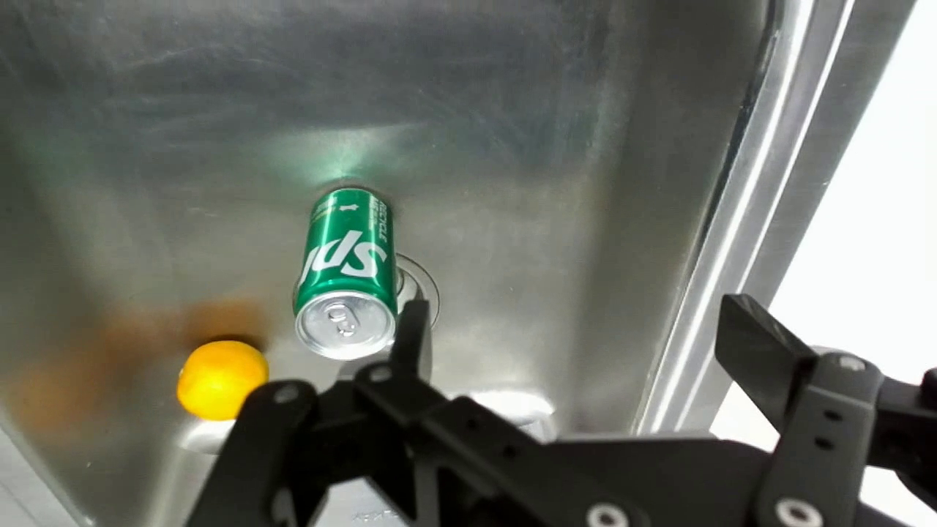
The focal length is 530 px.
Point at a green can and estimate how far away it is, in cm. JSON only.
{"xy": [346, 291], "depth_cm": 28.4}
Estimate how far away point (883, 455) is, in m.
0.109
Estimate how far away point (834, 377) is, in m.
0.107
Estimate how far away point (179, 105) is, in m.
0.310
